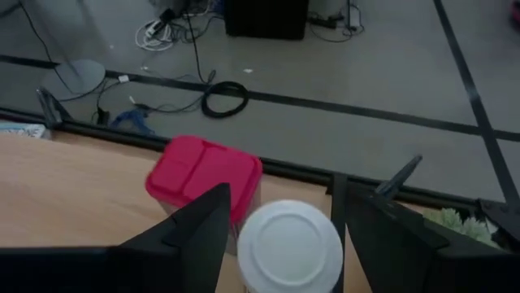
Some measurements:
Of the statements the white-lidded jar is nearer or the green fuzzy plant is nearer, regarding closeness to the lens, which one is an error? Answer in JSON.
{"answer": "the green fuzzy plant is nearer"}
In a depth map from this camera where larger values mean farther, would the white-lidded jar have a larger value than the green fuzzy plant? Answer in JSON.
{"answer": "no"}
If this photo were flipped vertically, would the green fuzzy plant appear on the right or left side of the gripper? Answer in JSON.
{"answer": "right"}
If the white-lidded jar were knocked directly away from the green fuzzy plant, would it slide toward the left or right edge of the picture? Answer in JSON.
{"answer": "left"}
